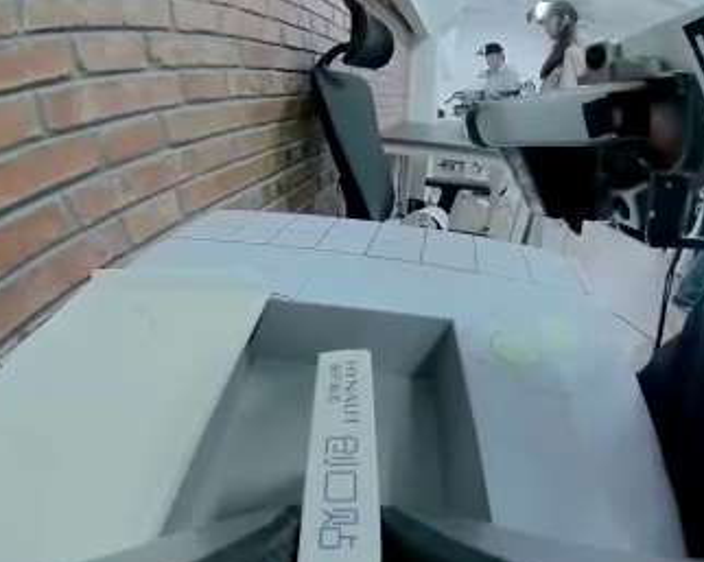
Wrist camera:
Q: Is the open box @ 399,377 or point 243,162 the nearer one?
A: the open box @ 399,377
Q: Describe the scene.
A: A gripper holds a narrow white item with printed lettering above an open gray box on a white table. A brick wall runs along the left, with a dark office chair beyond the table. Robotic equipment is at the upper right, and two people are in the bright background.
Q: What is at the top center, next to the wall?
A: A dark office chair with a headrest.
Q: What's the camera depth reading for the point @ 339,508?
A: 3.2 inches
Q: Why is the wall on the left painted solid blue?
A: It isn't; it's reddish-brown brick.
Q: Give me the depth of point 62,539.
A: 2.7 inches
